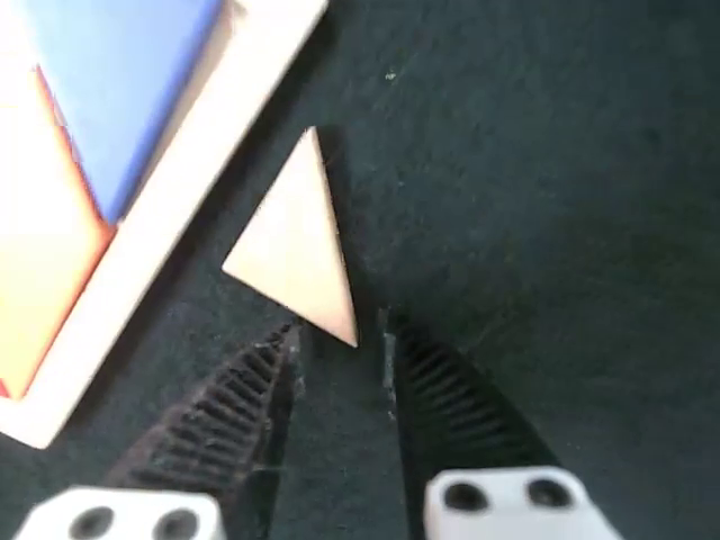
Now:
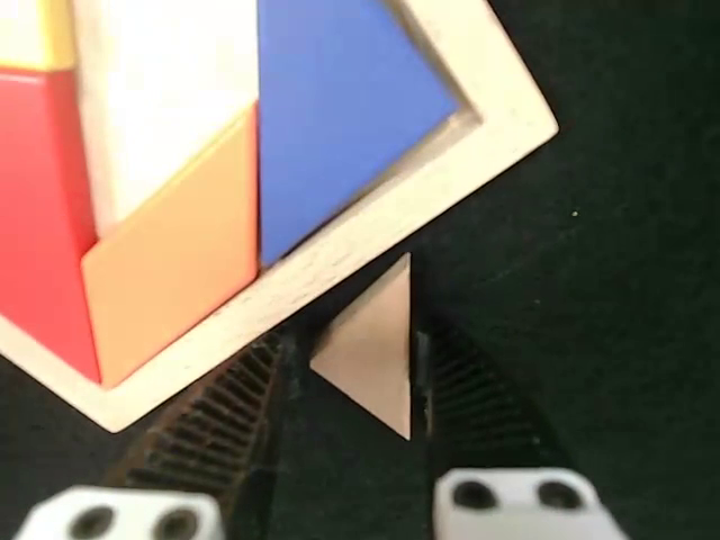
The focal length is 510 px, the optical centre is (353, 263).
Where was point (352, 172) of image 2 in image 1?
[148, 101]
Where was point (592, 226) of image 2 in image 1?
[411, 87]
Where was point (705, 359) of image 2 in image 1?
[600, 190]
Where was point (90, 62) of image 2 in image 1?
out of view
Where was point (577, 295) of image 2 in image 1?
[432, 163]
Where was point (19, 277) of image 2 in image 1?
out of view
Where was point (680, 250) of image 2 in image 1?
[510, 82]
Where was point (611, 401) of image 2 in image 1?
[523, 268]
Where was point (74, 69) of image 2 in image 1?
out of view
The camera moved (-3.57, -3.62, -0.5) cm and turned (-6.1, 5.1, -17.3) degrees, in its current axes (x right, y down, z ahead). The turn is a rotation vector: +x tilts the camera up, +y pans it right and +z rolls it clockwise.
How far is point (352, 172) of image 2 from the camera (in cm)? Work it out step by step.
Same point in image 1: (148, 101)
Lens distortion: small
With the camera's turn undone = (148, 101) rotated by (6.1, -5.1, 17.3) degrees = (155, -34)
Parallax in y = -34 − 172 = -206 px
Pixels from centre = -34 − 263 = -297 px
Depth = (focal length × move down − pixels from centre × move ahead) / parallax = (510 × (-3.62) − (-297) × (-0.5)) / (-206) = (-1846.2 − 148.5) / (-206) = -1994.7 / (-206) = 9.7 cm
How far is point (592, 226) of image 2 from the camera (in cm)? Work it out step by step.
Same point in image 1: (411, 87)
Lens distortion: small
With the camera's turn undone = (411, 87) rotated by (6.1, -5.1, 17.3) degrees = (427, 46)
Parallax in y = 46 − 226 = -180 px
Pixels from centre = 46 − 263 = -217 px
Depth = (focal length × move down − pixels from centre × move ahead) / parallax = (510 × (-3.62) − (-217) × (-0.5)) / (-180) = (-1846.2 − 108.5) / (-180) = -1954.7 / (-180) = 10.9 cm
